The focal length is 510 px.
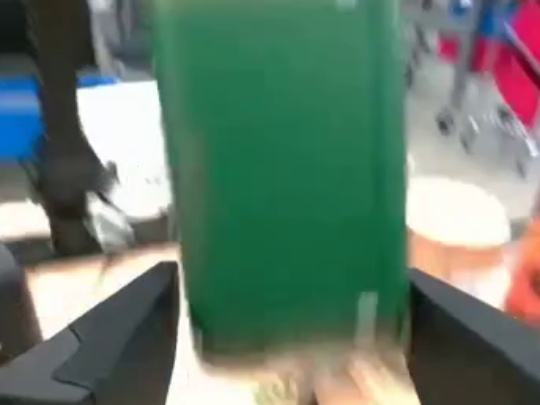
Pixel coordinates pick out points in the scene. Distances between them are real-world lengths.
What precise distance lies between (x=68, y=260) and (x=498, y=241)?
0.54 meters

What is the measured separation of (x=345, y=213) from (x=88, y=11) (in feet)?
1.60

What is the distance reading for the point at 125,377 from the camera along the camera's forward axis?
0.226ft

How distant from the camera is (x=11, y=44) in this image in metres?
3.19

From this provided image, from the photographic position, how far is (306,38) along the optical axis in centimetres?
8.1

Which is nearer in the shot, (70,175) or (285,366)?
(285,366)

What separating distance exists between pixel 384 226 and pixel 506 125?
3529 mm

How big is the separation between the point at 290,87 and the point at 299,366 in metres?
0.05

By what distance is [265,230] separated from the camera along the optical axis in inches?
3.40

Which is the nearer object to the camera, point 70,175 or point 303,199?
point 303,199

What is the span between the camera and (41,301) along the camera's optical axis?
22.59 inches

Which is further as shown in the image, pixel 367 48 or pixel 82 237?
pixel 82 237

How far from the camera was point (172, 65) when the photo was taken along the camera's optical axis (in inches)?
3.23

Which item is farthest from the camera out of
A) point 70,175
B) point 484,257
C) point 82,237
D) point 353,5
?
point 82,237

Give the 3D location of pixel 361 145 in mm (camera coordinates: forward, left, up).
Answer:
(84, -15, 9)

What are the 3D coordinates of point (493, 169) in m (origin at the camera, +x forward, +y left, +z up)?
(2.888, -1.234, 0.184)

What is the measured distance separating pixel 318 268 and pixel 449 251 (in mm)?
199

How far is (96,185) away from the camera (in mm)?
626

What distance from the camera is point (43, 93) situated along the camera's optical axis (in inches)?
20.63

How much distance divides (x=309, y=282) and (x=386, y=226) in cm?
1.6

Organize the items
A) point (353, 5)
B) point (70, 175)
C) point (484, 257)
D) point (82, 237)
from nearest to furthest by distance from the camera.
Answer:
point (353, 5) → point (484, 257) → point (70, 175) → point (82, 237)

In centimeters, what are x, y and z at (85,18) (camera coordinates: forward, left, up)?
(49.1, 18.2, 18.2)

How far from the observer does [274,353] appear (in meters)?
0.09
